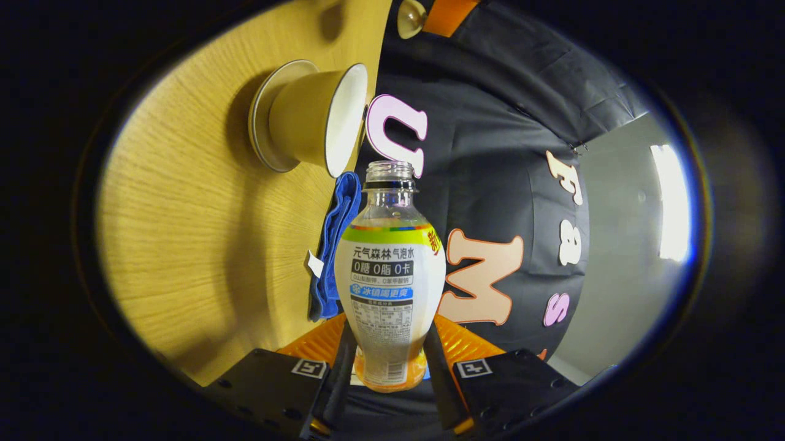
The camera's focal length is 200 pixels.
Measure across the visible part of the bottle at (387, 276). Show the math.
Physical span ≈ 5.3 cm
Edges: (335, 276), (444, 276)
Span in pixels = 444 - 335 = 109 px
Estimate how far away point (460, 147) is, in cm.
71.2
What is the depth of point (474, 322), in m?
0.582
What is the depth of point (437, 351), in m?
0.081
